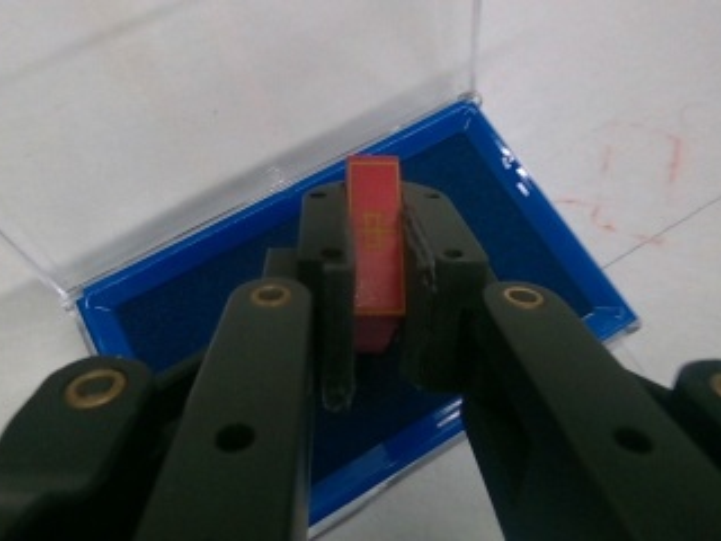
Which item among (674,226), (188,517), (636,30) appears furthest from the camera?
(636,30)

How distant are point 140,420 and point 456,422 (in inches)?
3.42

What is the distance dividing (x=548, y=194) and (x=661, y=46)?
81 millimetres

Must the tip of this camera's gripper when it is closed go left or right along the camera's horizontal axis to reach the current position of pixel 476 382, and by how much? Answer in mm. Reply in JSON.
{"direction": "right", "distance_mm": 21}

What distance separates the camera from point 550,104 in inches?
6.96

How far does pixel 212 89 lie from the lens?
17.1 cm

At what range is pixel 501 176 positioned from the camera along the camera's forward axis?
0.489ft

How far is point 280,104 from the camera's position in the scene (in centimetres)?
17.0

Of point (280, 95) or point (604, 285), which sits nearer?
point (604, 285)

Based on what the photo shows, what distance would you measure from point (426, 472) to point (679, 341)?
0.087m

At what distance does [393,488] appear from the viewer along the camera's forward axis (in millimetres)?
135

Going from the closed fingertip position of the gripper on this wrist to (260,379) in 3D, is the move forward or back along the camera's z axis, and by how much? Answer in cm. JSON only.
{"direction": "back", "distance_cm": 4.6}

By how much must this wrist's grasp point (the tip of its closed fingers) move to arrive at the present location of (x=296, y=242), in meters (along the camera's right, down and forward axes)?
(-0.018, -0.004, 0.033)

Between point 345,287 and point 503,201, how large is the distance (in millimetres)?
80

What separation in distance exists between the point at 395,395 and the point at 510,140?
0.322 ft

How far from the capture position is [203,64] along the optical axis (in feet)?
0.570

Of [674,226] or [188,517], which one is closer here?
[188,517]

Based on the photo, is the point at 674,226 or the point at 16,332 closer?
the point at 16,332

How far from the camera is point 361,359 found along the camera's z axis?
5.14 inches

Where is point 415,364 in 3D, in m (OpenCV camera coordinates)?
(0.010, 0.018, 0.094)

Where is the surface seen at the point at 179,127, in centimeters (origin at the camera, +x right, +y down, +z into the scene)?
(-6.3, -4.9, 16.5)

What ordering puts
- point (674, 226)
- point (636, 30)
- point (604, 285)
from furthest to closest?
point (636, 30) → point (674, 226) → point (604, 285)

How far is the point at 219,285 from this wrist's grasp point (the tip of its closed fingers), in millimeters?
48

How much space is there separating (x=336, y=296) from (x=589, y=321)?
0.085m

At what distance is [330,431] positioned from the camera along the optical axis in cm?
12.4

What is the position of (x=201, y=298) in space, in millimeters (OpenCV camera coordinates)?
(-44, 8, 133)

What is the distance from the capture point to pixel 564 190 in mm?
166
